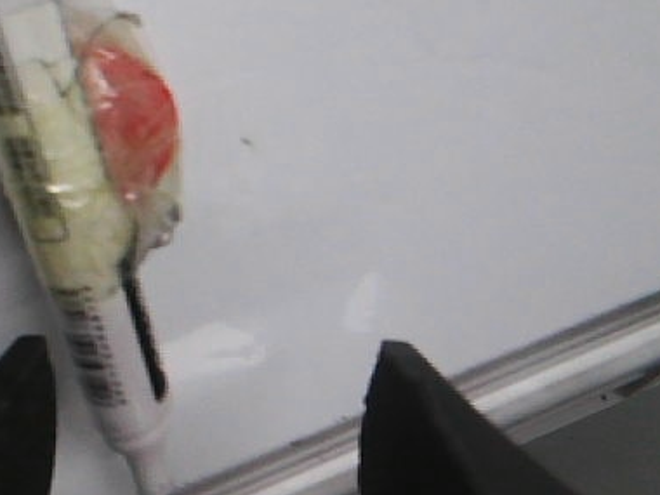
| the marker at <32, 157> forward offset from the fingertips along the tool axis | 2 cm |
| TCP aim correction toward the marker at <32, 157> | 3 cm to the left, then 3 cm up |
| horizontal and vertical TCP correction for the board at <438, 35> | 5 cm to the right, then 4 cm up |
